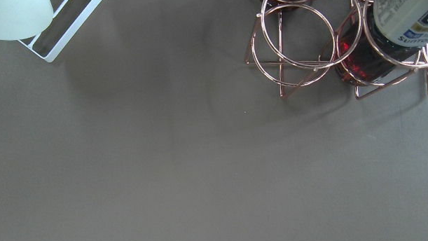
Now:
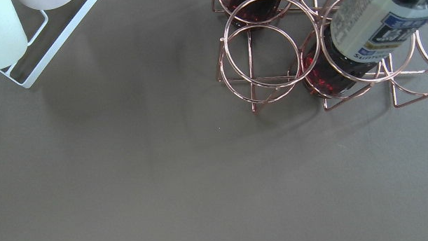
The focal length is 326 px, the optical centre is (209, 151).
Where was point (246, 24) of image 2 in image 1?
[280, 3]
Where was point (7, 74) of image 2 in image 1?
[29, 47]
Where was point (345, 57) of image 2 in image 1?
[387, 40]
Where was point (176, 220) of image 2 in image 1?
[197, 205]
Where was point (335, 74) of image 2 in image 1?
[372, 60]
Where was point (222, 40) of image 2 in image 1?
[259, 16]
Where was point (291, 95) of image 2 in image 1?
[322, 81]
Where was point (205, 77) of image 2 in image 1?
[232, 58]
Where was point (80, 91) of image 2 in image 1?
[103, 68]
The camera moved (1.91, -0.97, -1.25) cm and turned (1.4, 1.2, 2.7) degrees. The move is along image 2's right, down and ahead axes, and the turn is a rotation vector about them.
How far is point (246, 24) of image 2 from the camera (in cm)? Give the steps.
Same point in image 1: (280, 3)
Lens distortion: small
Without the rotation = (280, 3) rotated by (-1.4, -1.2, -2.7) degrees = (265, 10)
Parallax in x = 265 − 246 = 19 px
Pixels from centre = 265 − 209 = 56 px
Depth = (focal length × move right − pixels from centre × move ahead) / parallax = (326 × 1.91 − 56 × (-1.25)) / 19 = (622.66 − (-70)) / 19 = 692.66 / 19 = 36.5 cm
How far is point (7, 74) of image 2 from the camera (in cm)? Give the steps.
Same point in image 1: (29, 47)
Lens distortion: small
Without the rotation = (29, 47) rotated by (-1.4, -1.2, -2.7) degrees = (17, 63)
Parallax in y = 63 − 74 = -11 px
Pixels from centre = 63 − 151 = -88 px
Depth = (focal length × move down − pixels from centre × move ahead) / parallax = (326 × (-0.97) − (-88) × (-1.25)) / (-11) = (-316.22 − 110) / (-11) = -426.22 / (-11) = 38.7 cm
